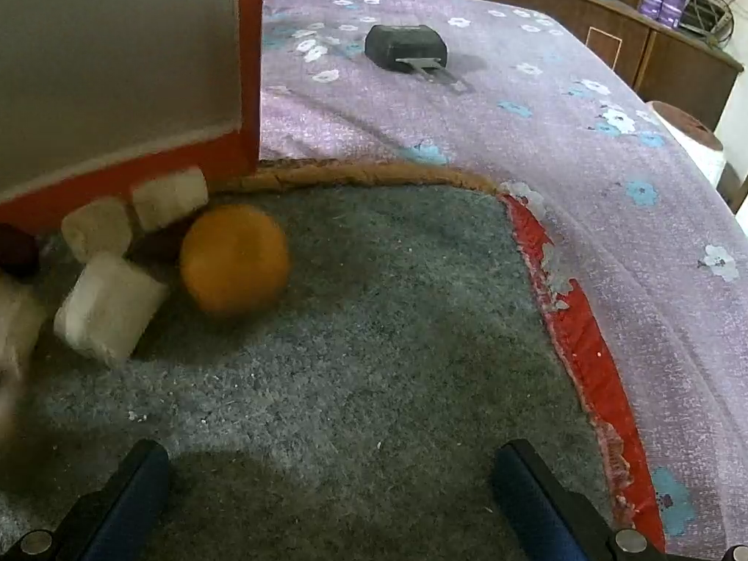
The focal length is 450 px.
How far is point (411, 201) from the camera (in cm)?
16.5
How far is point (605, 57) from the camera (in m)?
0.956
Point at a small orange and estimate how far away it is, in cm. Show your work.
Position in the image: (233, 264)
Edge pixels: (234, 204), (234, 315)
Apparent size = 315 - 204 = 111 px
Real size ≈ 3.4 cm
Distance = focal length * real size / apparent size = 450 * 3.4 / 111 = 13.8 cm
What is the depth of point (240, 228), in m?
0.129
